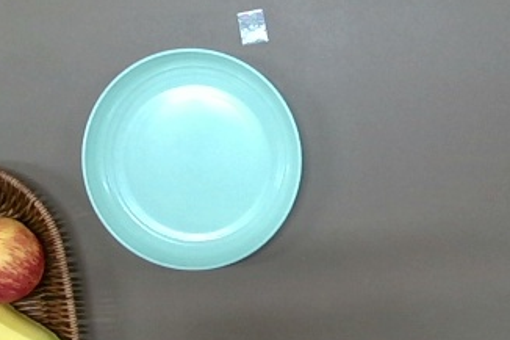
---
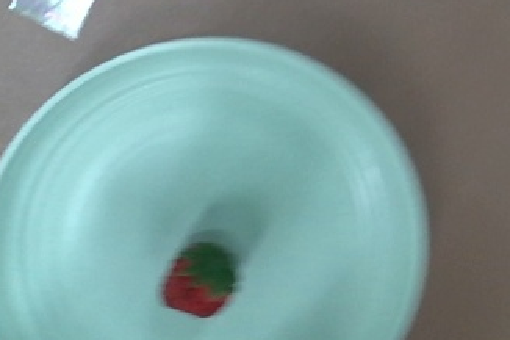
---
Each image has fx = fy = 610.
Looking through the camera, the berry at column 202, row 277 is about 10.3 in away.
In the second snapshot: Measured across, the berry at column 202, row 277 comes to 1.1 in.
